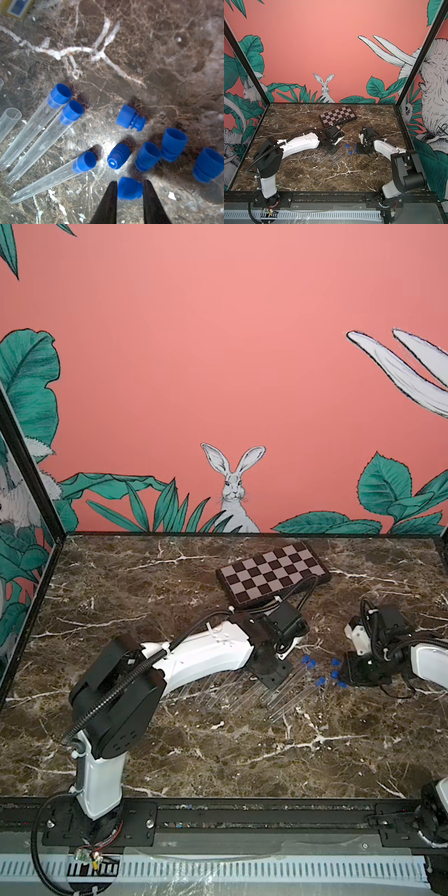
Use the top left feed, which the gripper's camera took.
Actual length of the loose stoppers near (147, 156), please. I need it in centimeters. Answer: 2.3 centimetres
